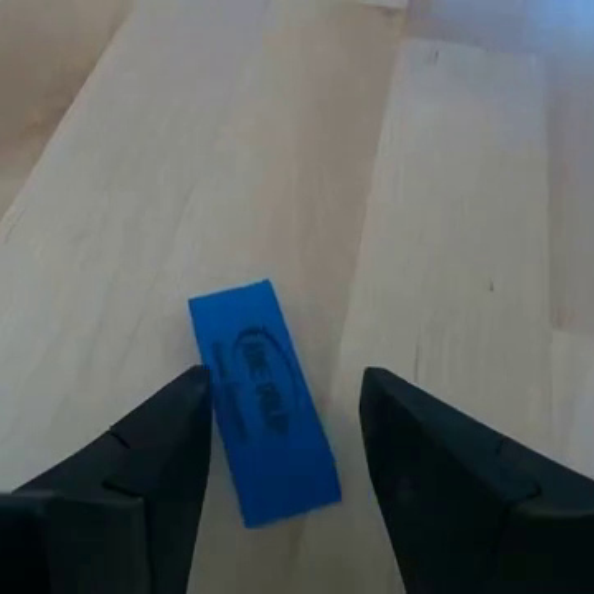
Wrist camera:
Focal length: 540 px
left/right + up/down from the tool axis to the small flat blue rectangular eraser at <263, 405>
left by 0.5 cm and down by 0.3 cm
